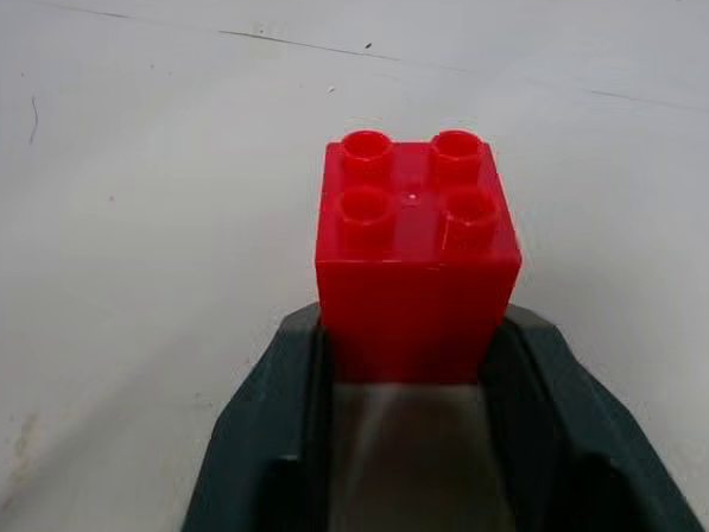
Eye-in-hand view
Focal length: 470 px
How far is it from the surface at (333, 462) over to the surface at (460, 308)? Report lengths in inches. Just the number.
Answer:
1.5
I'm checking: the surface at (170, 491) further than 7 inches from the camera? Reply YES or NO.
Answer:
NO
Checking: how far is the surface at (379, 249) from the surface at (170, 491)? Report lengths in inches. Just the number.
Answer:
2.3
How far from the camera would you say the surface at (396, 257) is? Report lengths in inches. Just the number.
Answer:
2.7
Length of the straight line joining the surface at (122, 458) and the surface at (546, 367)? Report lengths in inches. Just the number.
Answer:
3.1
